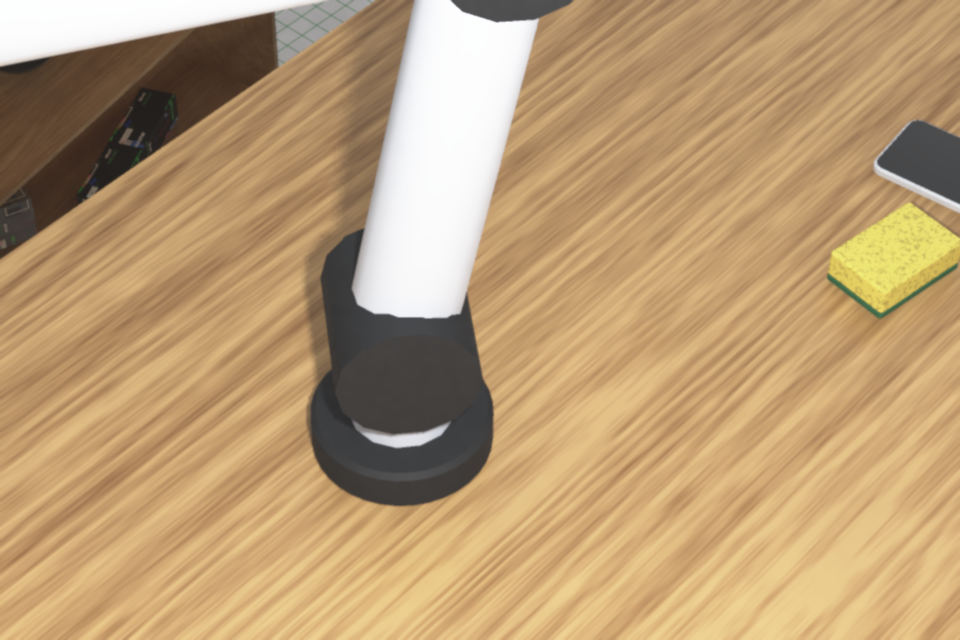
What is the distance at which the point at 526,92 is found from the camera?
6.361ft

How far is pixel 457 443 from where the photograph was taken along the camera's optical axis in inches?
64.27

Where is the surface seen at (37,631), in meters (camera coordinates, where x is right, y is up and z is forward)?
(-0.294, -0.207, 1.563)

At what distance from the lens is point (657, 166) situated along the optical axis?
73.98 inches

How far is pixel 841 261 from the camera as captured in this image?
1768 mm

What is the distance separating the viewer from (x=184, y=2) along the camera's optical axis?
4.406 feet

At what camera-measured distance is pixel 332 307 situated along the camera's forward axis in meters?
1.581

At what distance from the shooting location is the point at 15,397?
1704 millimetres

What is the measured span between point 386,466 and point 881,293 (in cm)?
40.4

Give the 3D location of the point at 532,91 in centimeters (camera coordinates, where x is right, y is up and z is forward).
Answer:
(4.3, 18.9, 194.0)

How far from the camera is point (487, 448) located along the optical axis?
1653 mm

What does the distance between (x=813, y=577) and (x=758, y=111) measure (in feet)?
1.560

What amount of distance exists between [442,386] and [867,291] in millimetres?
376

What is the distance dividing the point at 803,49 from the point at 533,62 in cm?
22.9

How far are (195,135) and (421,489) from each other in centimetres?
42.7

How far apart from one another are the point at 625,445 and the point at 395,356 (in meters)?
0.223

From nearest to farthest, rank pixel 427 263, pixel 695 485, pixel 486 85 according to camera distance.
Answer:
pixel 486 85
pixel 427 263
pixel 695 485

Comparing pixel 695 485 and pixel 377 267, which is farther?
pixel 695 485

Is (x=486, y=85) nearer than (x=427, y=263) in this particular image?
Yes

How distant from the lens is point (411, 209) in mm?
1473

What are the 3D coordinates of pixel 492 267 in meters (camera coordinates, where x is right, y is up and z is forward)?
(0.010, 0.040, 1.800)

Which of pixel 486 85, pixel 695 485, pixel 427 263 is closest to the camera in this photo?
pixel 486 85
